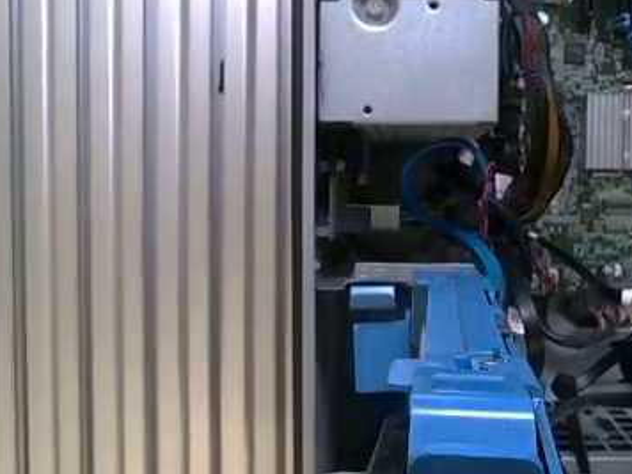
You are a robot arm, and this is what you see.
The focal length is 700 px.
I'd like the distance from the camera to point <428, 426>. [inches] 4.5
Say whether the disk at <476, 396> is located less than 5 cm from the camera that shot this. nope
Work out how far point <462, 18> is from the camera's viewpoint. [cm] 23.6
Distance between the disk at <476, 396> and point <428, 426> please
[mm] 12
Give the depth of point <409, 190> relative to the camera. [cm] 31.5
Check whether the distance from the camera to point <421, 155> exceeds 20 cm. yep
